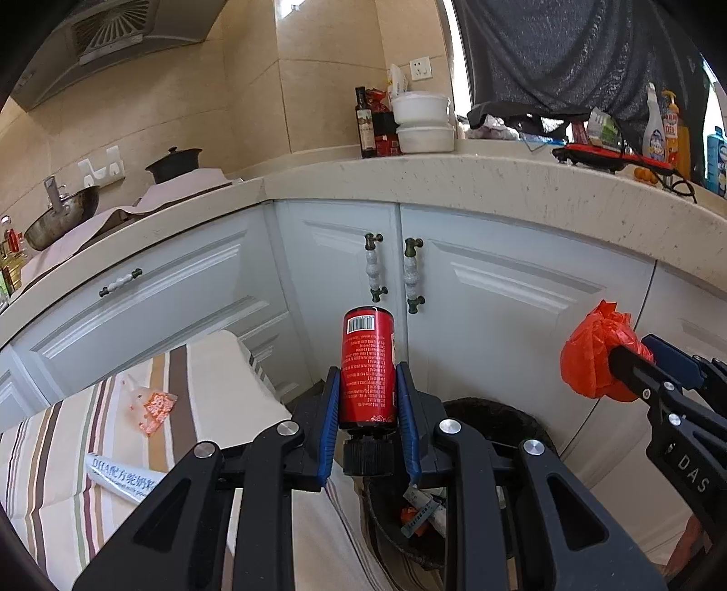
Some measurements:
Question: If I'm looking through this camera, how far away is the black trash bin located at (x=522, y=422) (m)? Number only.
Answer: 0.351

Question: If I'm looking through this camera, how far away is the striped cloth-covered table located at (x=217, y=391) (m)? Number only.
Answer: 0.251

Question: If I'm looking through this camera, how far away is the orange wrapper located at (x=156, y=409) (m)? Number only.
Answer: 0.215

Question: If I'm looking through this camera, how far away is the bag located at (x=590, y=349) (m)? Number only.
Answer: 0.103

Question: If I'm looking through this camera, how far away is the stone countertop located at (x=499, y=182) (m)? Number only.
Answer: 0.230

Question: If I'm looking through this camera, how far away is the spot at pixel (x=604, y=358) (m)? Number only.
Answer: 0.099

